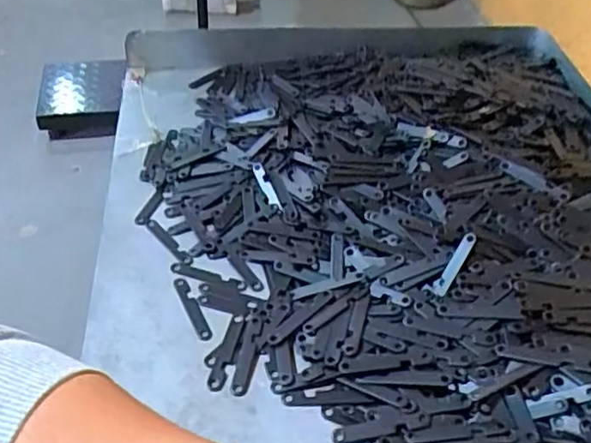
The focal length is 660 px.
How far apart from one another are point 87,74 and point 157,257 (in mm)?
1638

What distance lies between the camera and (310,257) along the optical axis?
435 millimetres

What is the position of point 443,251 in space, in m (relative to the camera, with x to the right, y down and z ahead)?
(0.094, 0.019, 0.421)

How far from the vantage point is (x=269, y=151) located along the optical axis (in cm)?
51.0

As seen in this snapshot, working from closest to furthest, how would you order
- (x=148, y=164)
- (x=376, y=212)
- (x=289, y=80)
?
(x=376, y=212)
(x=148, y=164)
(x=289, y=80)

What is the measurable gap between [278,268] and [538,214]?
17.2 cm

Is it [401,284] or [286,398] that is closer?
[286,398]

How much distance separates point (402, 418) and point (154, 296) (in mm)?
169

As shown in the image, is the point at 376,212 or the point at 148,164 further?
the point at 148,164

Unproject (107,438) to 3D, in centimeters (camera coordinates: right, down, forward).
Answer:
(-7.3, 8.4, 25.6)

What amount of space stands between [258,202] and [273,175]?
3.2 cm

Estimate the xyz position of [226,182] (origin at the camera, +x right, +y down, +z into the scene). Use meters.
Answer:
(-0.052, -0.029, 0.492)

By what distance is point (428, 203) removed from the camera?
0.45 metres

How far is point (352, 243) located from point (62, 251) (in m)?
1.35

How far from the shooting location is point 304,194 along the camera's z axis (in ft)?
1.53

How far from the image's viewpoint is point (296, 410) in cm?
36.4

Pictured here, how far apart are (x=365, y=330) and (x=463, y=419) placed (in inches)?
2.86

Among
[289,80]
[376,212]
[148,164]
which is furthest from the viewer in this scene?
[289,80]

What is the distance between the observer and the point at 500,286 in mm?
398

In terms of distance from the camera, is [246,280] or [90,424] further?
[246,280]

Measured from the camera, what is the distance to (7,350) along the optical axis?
296 millimetres

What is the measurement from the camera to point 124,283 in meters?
0.42

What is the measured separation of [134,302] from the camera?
0.41 m
